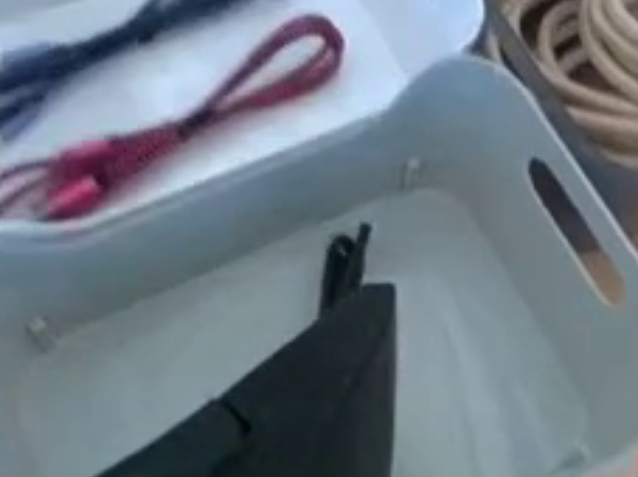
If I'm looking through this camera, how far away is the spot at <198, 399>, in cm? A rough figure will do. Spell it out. Thirty-three centimetres
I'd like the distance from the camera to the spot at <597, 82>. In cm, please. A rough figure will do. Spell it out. Thirty-four centimetres
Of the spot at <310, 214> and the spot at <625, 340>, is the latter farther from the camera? Nope
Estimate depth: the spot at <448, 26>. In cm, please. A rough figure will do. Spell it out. Thirty-two centimetres
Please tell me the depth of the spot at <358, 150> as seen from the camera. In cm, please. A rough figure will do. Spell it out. Thirty-three centimetres
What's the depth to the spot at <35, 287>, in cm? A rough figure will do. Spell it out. Thirty-one centimetres
